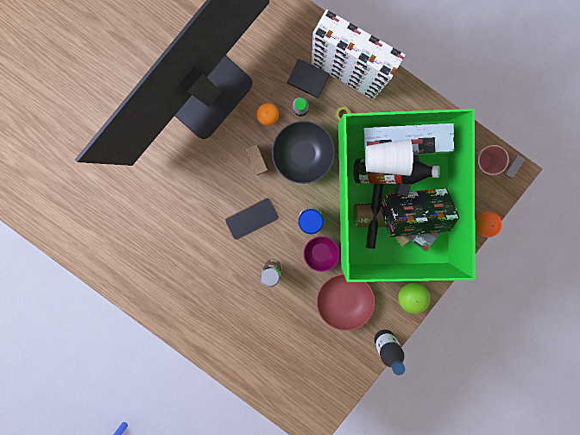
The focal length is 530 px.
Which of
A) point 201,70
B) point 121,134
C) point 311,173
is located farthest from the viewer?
point 311,173

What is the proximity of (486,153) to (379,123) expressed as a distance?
0.298 metres

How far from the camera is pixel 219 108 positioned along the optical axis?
147.6cm

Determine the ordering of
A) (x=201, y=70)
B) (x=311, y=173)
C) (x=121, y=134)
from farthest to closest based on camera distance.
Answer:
(x=311, y=173) → (x=201, y=70) → (x=121, y=134)

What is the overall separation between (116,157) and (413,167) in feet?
2.356

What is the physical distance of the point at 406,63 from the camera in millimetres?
2103

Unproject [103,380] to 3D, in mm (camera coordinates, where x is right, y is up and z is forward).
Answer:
(-796, -693, 2242)

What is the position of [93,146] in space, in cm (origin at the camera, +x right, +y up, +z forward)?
(-39.3, 14.3, 105.2)

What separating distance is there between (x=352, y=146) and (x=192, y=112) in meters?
0.454

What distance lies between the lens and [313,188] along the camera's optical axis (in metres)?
1.495

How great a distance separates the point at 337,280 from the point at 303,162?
0.344 metres

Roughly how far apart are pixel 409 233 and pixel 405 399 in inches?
43.25

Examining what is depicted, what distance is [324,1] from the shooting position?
209.5 centimetres

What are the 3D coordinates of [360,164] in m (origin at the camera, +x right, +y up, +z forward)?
(0.182, 0.138, 1.394)

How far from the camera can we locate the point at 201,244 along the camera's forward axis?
4.979 ft

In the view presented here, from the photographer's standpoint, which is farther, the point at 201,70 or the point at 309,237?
the point at 309,237

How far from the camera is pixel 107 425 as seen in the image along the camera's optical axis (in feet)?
7.405

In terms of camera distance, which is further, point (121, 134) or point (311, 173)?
point (311, 173)

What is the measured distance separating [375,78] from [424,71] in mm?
965

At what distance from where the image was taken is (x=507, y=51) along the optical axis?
208.8 cm

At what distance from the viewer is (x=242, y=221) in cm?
150.0

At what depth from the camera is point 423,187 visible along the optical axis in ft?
4.864
